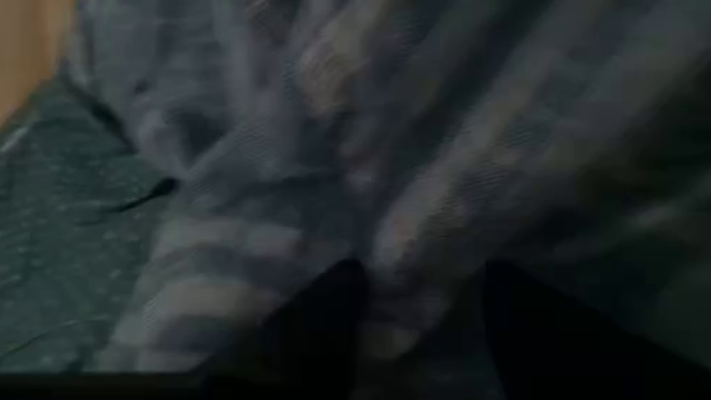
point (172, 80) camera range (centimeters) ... 17.0
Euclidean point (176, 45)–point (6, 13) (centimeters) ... 23.9
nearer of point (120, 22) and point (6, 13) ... point (120, 22)
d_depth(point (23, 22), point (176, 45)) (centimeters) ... 14.5
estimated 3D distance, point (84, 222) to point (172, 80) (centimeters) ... 9.9
